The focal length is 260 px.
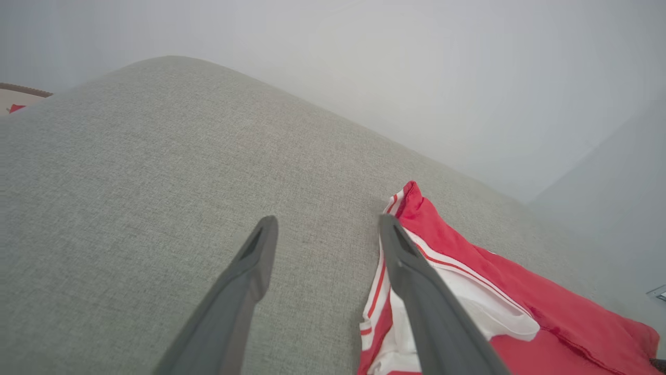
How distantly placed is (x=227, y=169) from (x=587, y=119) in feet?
2.73

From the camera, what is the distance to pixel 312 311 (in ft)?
0.65

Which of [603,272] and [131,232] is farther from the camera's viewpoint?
[603,272]

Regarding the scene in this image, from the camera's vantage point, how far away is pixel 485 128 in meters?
0.65

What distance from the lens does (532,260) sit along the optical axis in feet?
1.15

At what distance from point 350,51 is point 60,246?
59.8 centimetres

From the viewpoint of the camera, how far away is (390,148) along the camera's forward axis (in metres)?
0.44

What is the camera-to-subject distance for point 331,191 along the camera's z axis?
0.949 ft

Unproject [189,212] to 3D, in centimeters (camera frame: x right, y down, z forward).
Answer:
(-12.1, 1.2, 21.3)

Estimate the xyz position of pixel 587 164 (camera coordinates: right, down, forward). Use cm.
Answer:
(70.7, -9.6, 67.6)

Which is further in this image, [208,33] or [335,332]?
[208,33]

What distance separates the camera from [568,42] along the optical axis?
20.04 inches

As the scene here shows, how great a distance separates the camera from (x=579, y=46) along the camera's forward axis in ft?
1.67

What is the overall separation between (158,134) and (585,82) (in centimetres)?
84.0

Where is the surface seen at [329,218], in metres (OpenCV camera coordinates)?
(-0.004, 0.020, 0.261)

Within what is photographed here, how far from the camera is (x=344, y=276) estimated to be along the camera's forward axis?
8.88 inches

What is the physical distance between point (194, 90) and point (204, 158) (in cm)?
15.0

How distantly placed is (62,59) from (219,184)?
849mm

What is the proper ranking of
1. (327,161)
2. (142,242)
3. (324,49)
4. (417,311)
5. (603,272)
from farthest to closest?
(324,49)
(603,272)
(327,161)
(142,242)
(417,311)

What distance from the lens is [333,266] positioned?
228 millimetres

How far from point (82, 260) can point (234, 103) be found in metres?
0.26

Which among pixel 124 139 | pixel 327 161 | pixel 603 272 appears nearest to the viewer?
pixel 124 139

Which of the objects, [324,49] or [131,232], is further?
[324,49]
